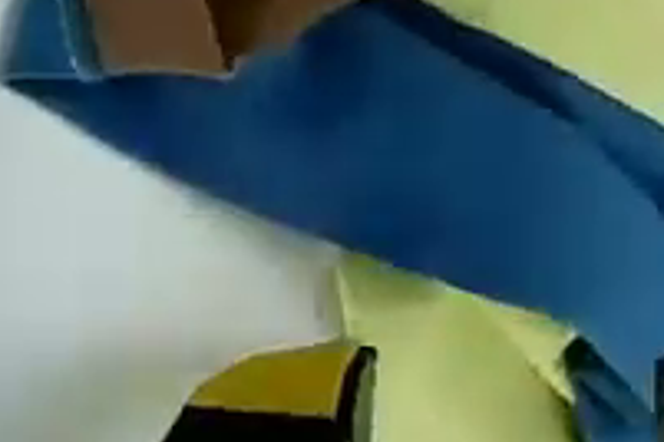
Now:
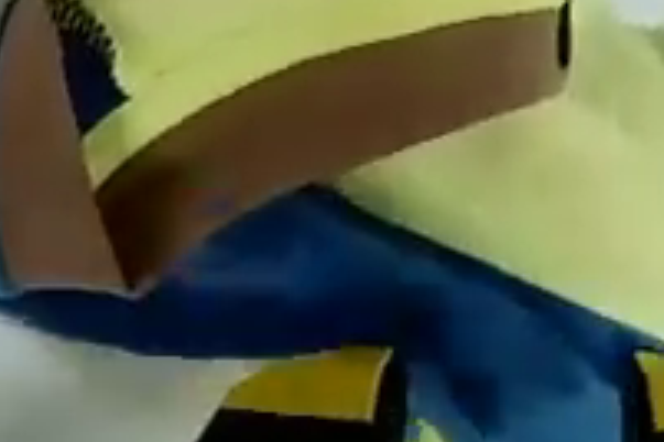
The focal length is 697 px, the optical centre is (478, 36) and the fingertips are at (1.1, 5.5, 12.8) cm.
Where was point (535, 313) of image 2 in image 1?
[596, 139]
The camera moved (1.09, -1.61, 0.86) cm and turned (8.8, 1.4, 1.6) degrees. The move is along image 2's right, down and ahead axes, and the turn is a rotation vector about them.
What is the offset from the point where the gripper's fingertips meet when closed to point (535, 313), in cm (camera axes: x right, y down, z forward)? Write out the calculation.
In image 1: (596, 139)
Lens distortion: too large to triangulate
Depth ~ 12.7 cm
Right of the camera ~ 1.1 cm
Down from the camera ~ 5.4 cm
Offset = (right, down, depth) - fingertips = (1.1, 5.4, 12.7) - (1.1, 5.5, 12.8) = (0.0, -0.1, -0.1) cm
Between the fingers? yes
